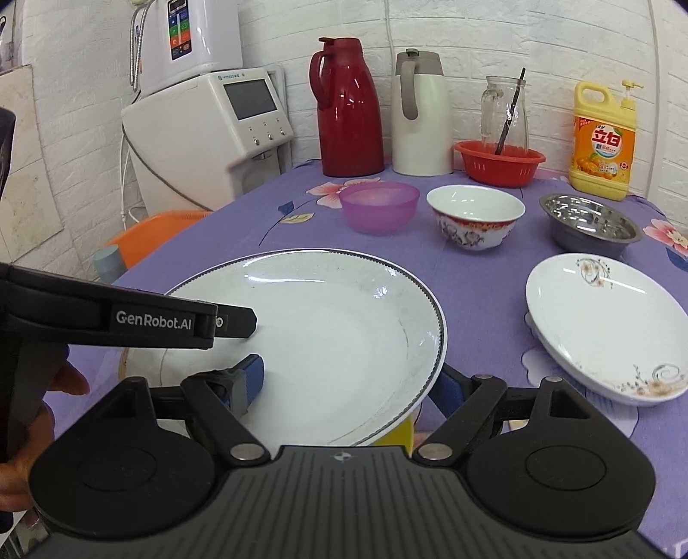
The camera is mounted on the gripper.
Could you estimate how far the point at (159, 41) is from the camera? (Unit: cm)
53.2 centimetres
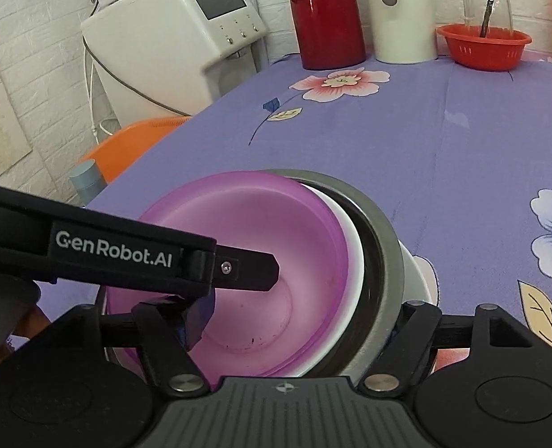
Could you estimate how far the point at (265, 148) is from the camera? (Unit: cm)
37.1 centimetres
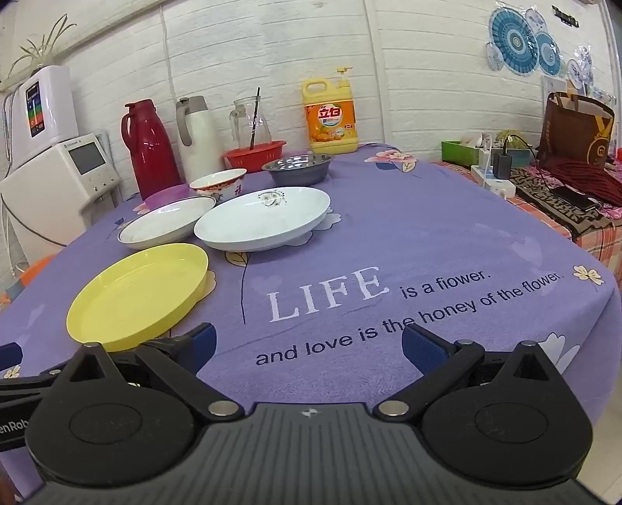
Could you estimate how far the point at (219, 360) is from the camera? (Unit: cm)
19.2 centimetres
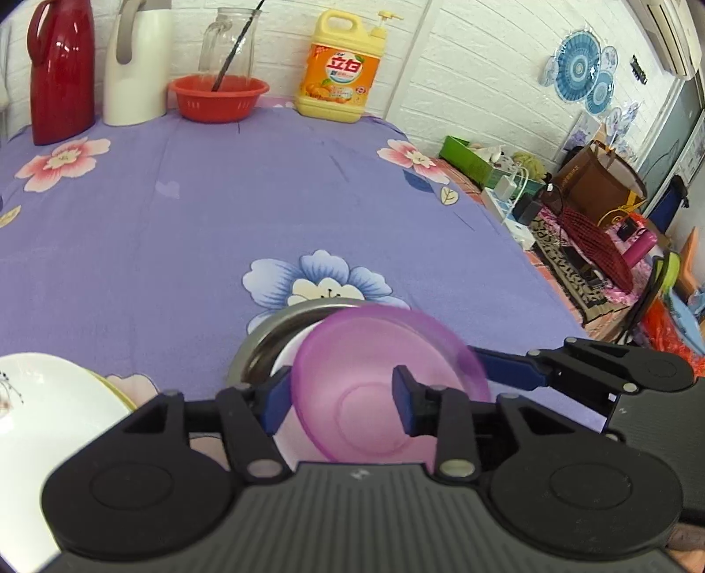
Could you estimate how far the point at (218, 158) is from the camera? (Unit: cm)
37.9 centimetres
